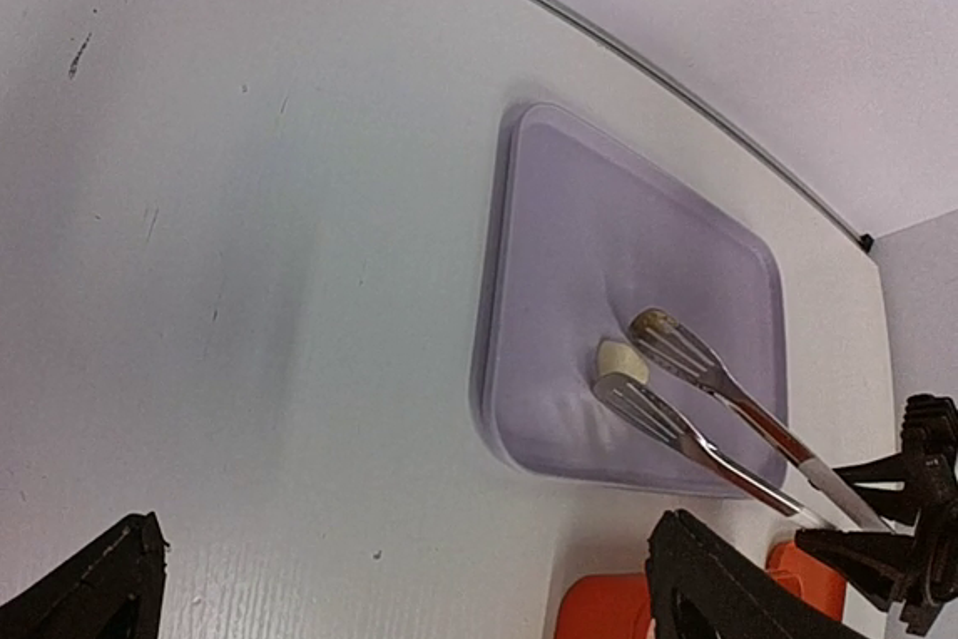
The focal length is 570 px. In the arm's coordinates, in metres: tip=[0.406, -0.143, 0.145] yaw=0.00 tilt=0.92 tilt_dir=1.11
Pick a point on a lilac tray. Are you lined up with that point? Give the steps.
Lilac tray: pixel (607, 240)
Where the gripper would land if it went straight down: (234, 502)
Offset right in the picture ≈ 0.213 m
Offset up in the picture ≈ 0.149 m
Picture right, in the arm's axes = (cos(yaw), sin(yaw)) = (cos(0.00), sin(0.00)) = (1.000, 0.000)
Picture up, in the arm's axes = (-sin(yaw), cos(yaw)) = (0.000, 1.000)
Move = offset right × picture right + offset up × picture up = 0.213 × (1.000, 0.000) + 0.149 × (0.000, 1.000) = (0.213, 0.149) m
New position = tip + move = (0.406, -0.143) + (0.213, 0.149) = (0.619, 0.006) m
Distance to move = √(0.213² + 0.149²) = 0.260 m
Lined up (within 0.02 m)? 0.260 ≥ 0.02, so no
